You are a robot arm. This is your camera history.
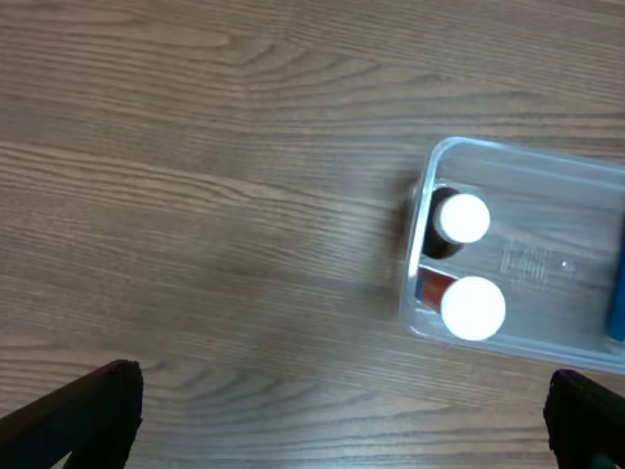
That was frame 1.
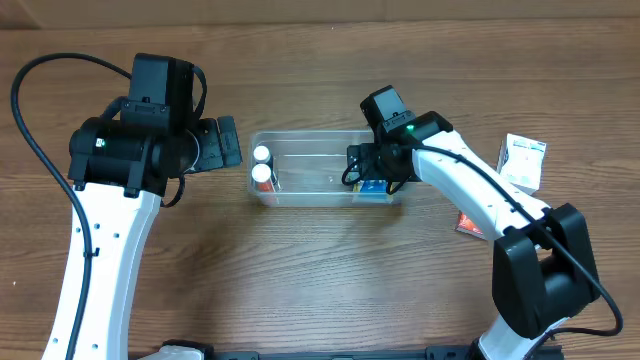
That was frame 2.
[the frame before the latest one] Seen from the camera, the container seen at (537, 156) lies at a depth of 341 millimetres.
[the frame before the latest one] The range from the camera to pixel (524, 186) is 360 millimetres.
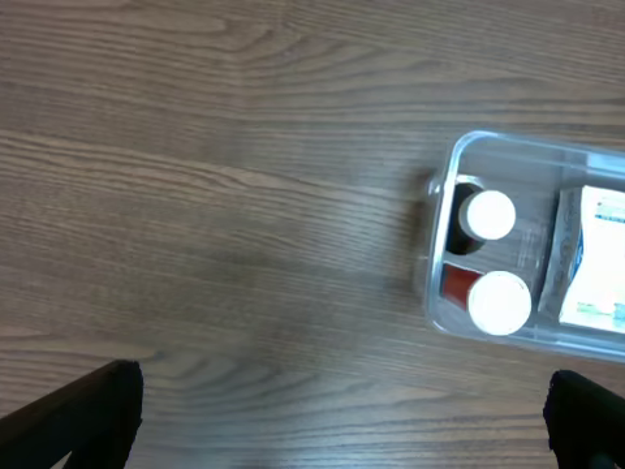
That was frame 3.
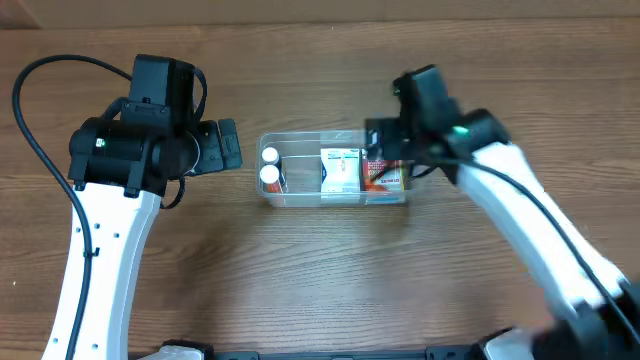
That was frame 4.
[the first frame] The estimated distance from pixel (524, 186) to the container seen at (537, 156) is 30 millimetres.
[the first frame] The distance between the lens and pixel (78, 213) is 371 millimetres.
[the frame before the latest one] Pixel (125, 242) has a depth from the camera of 366 millimetres.
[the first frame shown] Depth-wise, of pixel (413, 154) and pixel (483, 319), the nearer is pixel (483, 319).
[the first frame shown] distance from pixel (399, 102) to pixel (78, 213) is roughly 290 millimetres
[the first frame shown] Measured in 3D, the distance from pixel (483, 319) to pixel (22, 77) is 413 millimetres.
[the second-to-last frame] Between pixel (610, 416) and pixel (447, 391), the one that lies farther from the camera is pixel (447, 391).
